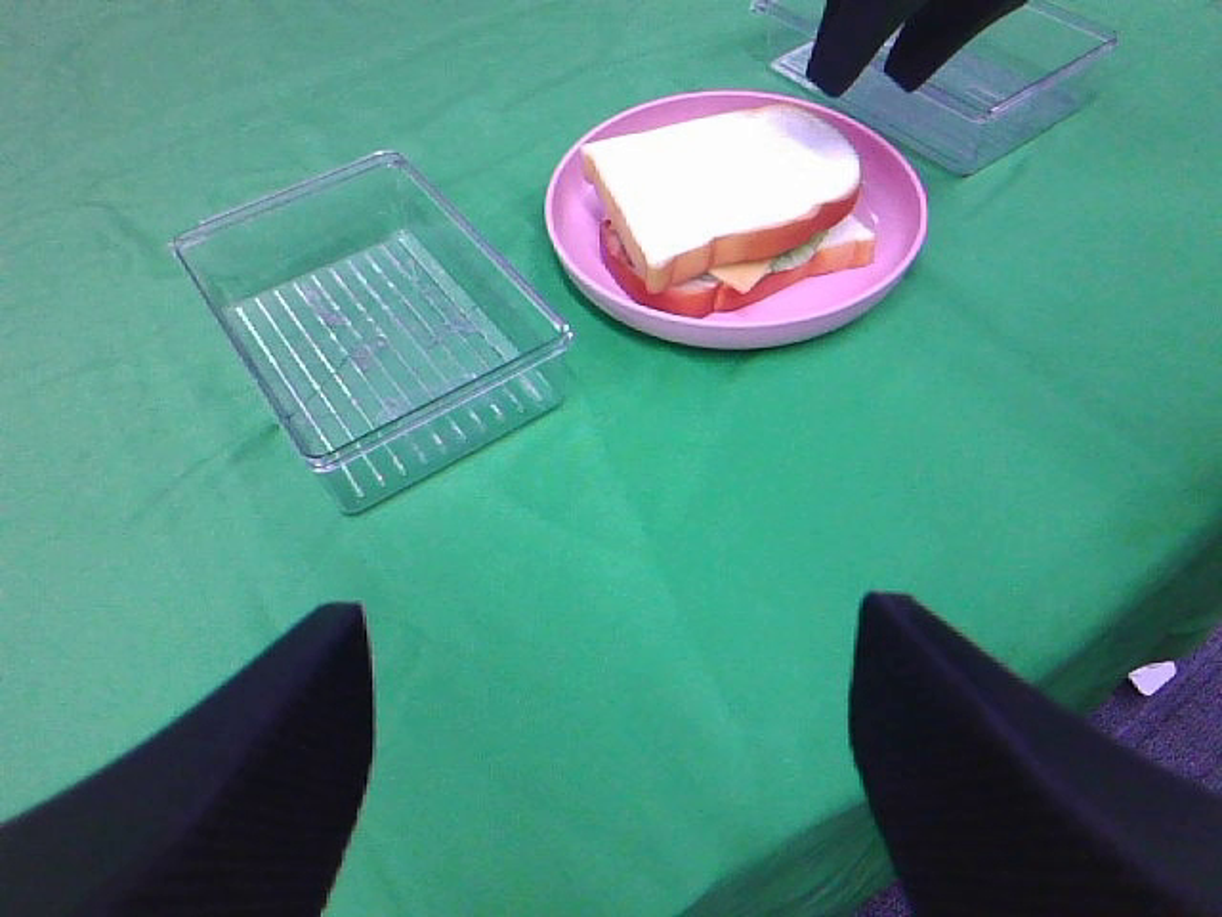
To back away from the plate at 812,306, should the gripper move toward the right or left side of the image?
Left
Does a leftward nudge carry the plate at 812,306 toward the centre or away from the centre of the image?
Toward the centre
